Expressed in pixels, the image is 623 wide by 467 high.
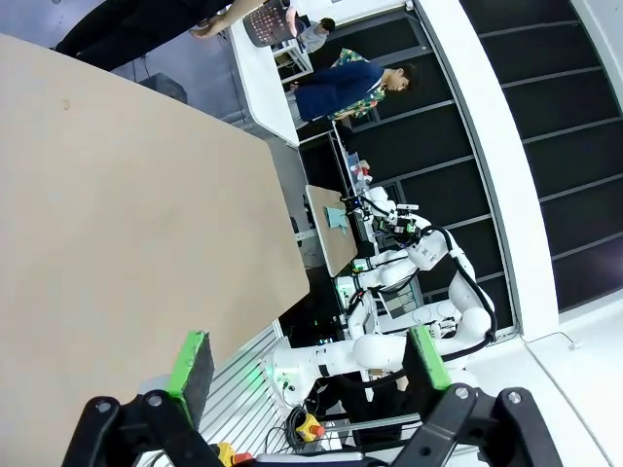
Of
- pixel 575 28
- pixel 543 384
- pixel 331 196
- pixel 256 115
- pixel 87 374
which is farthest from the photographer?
pixel 575 28

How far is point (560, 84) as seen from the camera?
371.4 cm

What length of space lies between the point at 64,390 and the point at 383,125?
496.9cm

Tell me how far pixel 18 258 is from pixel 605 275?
5.877 meters

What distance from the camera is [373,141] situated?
15.844 ft

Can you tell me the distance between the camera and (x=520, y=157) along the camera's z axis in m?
4.039

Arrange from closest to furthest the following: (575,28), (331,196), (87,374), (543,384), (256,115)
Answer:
(87,374), (256,115), (331,196), (543,384), (575,28)

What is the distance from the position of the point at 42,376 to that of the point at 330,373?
3.013 ft

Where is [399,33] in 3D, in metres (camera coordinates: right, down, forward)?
(1.296, -2.978, 4.409)

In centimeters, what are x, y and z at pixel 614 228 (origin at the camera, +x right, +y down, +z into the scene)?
(440.1, -16.2, 373.7)

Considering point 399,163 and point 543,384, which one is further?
point 399,163

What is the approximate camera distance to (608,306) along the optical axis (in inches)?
145.88

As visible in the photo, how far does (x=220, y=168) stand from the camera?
0.891m

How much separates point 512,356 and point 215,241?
458.1cm

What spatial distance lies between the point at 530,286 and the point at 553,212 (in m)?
1.067

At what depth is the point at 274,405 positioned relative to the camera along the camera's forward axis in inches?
42.37

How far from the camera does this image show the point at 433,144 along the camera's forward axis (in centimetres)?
461.6

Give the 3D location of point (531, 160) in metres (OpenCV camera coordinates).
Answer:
(2.956, -1.061, 4.011)

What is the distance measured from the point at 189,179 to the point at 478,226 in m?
4.696

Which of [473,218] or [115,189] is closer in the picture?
[115,189]

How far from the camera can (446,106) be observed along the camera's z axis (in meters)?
4.486

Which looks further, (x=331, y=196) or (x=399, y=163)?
(x=399, y=163)

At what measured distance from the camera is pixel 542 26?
3628 mm
